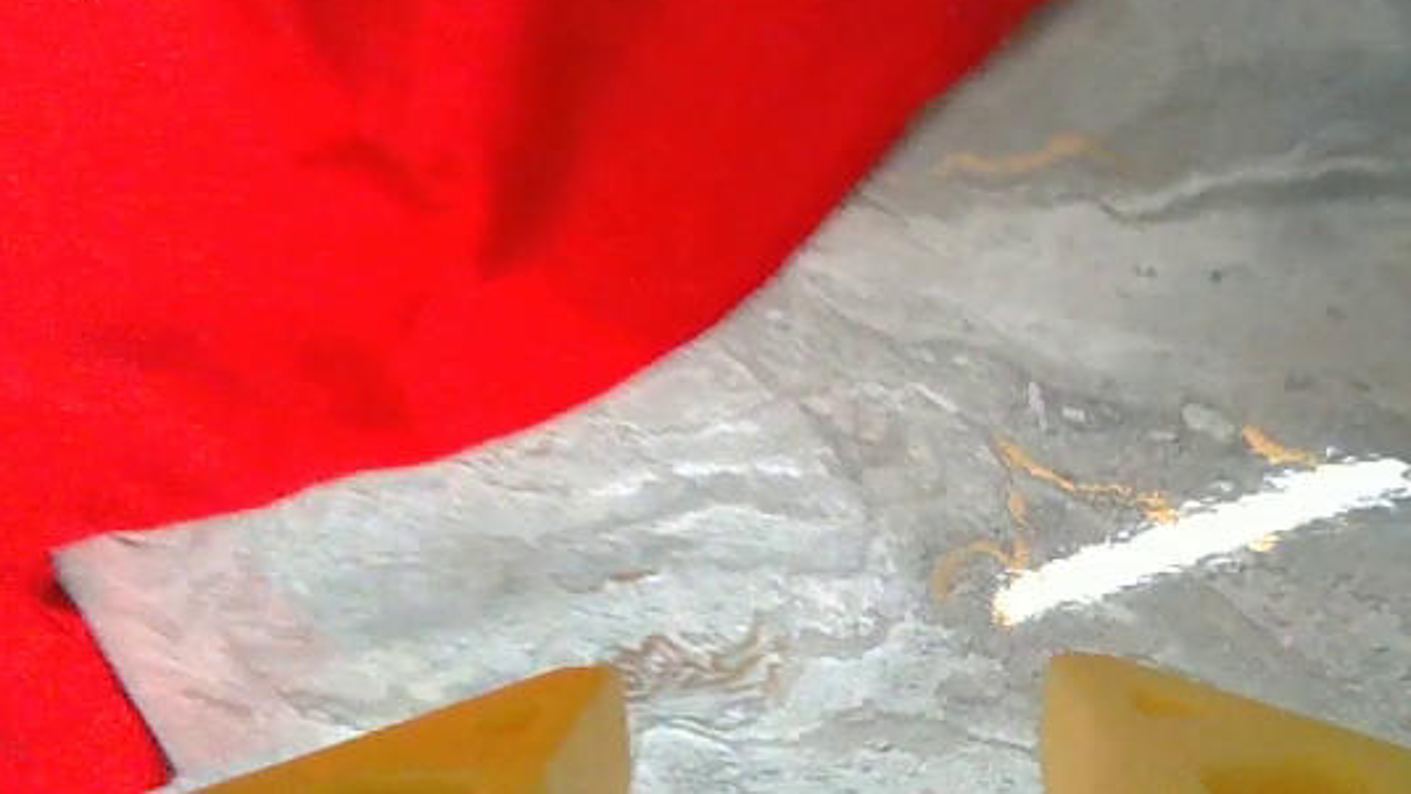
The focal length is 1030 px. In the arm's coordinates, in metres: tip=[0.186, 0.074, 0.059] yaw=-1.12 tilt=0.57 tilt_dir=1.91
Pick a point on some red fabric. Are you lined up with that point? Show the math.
Red fabric: pixel (441, 35)
Spot straight below the gripper: (1040, 471)
Offset right in the picture ~ -0.093 m
Offset up in the picture ~ 0.052 m
Picture right, in the arm's axes = (cos(yaw), sin(yaw)) = (cos(-1.12), sin(-1.12)) = (0.436, -0.900)
Picture up, in the arm's axes = (-sin(yaw), cos(yaw)) = (0.900, 0.436)
Move = offset right * picture right + offset up * picture up = -0.093 * (0.436, -0.900) + 0.052 * (0.900, 0.436) = (0.006, 0.106) m
New position = tip + move = (0.186, 0.074) + (0.006, 0.106) = (0.192, 0.180) m
Length of the move = sqrt(0.006**2 + 0.106**2) = 0.106 m
Lined up (within 0.02 m)? 0.106 >= 0.02, so no
